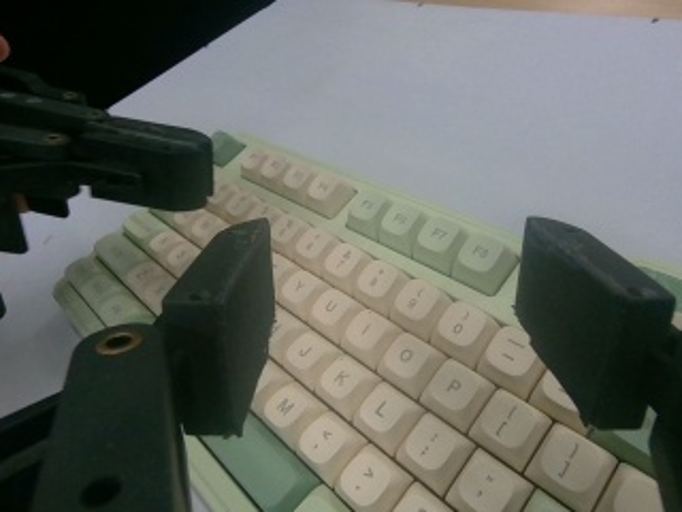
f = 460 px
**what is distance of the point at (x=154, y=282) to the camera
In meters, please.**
0.221 meters.

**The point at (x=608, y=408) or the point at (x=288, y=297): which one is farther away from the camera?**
The point at (x=288, y=297).

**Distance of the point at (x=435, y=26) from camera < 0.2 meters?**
No.

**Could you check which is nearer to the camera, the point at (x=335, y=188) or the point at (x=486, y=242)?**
The point at (x=486, y=242).

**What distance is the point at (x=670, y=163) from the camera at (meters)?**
0.214 meters.

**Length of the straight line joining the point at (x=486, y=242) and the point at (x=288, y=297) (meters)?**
0.081 meters.

